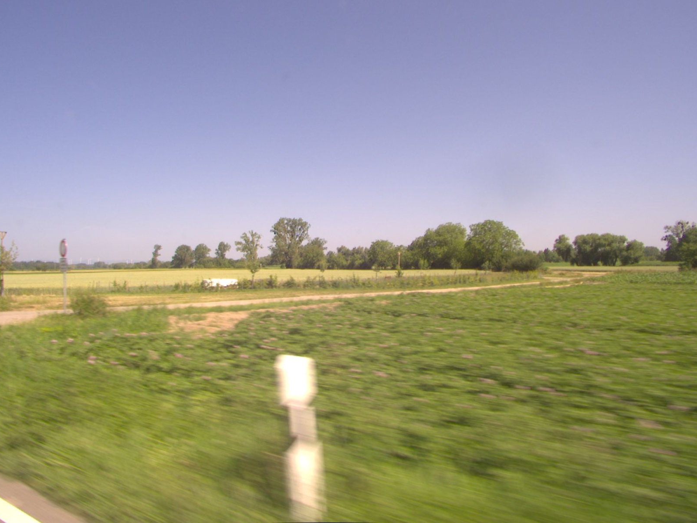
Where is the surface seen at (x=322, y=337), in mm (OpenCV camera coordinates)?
(-671, 1800, 10526)

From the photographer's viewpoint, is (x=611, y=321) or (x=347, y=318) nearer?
(x=347, y=318)

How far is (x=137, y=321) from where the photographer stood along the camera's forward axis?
12785 millimetres

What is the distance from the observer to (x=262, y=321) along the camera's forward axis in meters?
11.5

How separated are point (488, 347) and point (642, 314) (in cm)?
1134

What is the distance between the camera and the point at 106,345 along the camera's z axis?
7.36 meters

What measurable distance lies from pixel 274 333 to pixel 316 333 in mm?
1050

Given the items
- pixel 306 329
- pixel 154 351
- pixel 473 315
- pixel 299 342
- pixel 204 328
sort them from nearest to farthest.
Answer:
pixel 154 351 < pixel 299 342 < pixel 306 329 < pixel 204 328 < pixel 473 315

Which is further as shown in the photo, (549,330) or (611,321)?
(611,321)

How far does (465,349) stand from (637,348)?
149 inches

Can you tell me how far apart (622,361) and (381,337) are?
169 inches

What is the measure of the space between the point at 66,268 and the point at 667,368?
1668 cm

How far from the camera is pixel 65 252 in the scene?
1422 centimetres

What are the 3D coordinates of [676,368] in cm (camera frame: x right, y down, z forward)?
(524, 164, 714)

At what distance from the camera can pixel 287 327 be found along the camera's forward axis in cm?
1017

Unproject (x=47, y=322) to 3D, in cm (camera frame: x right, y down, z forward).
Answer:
(-809, 158, 1101)

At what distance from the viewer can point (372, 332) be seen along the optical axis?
9681 millimetres

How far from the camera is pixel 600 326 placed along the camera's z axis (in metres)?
13.5

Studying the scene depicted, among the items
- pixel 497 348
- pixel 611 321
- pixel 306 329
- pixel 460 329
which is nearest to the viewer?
pixel 497 348

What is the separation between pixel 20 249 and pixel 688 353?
32.4 metres

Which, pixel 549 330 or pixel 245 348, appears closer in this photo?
pixel 245 348

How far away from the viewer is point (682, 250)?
70232mm

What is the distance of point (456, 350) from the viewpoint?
8.28 m
